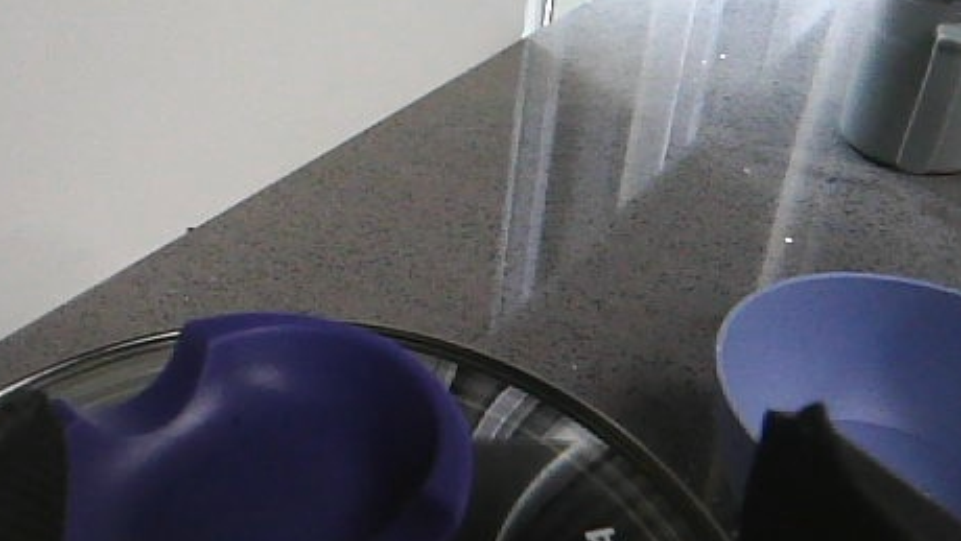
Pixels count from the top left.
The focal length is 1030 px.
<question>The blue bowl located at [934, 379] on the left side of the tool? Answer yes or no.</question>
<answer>No</answer>
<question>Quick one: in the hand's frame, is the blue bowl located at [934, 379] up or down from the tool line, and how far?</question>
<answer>0.139m down</answer>
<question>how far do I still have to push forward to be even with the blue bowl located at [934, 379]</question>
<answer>Around 0.250m</answer>
